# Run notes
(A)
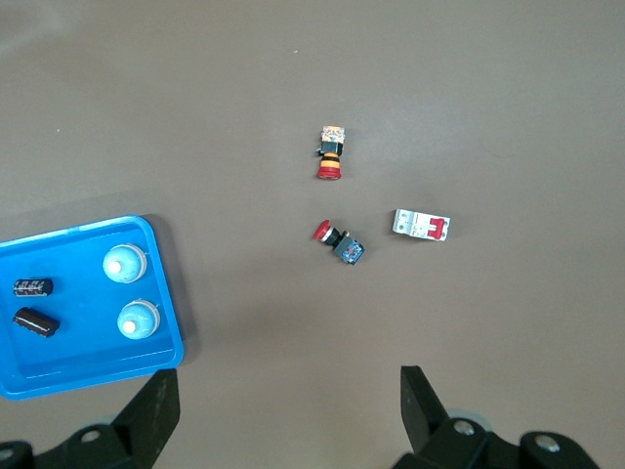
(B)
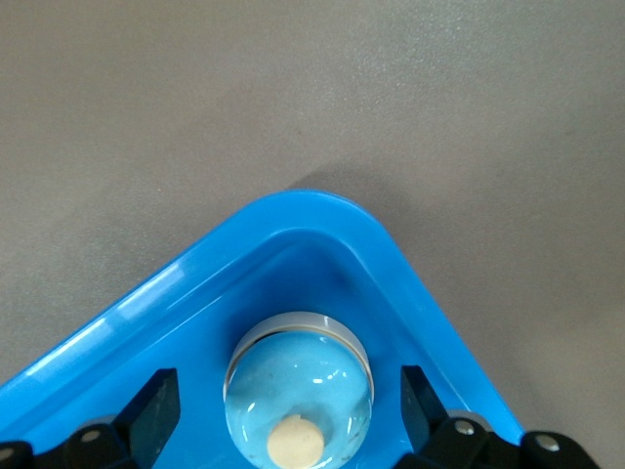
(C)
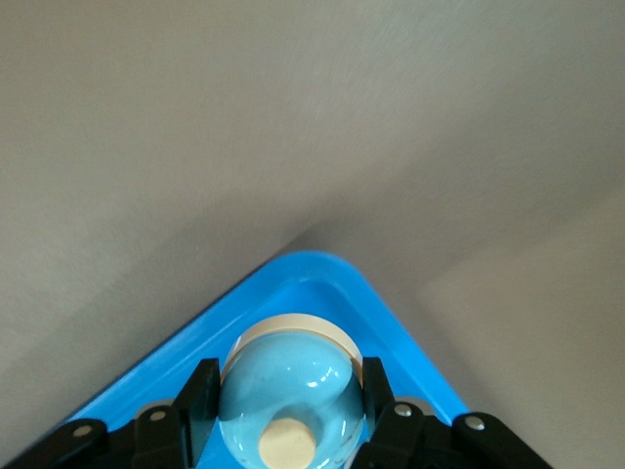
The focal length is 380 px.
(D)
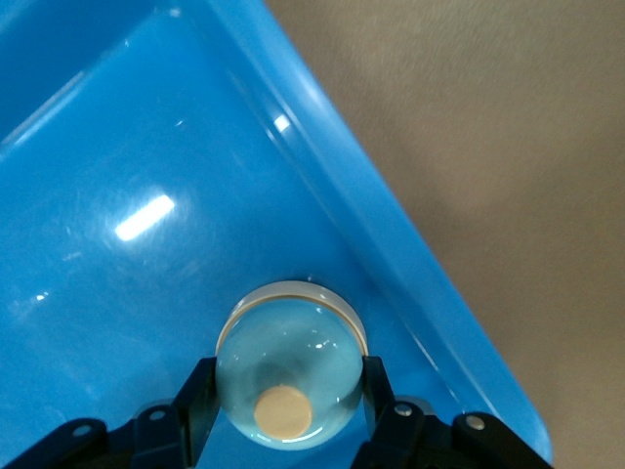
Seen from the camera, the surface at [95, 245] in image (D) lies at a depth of 164 millimeters.
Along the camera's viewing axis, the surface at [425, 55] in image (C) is 208 millimeters out.
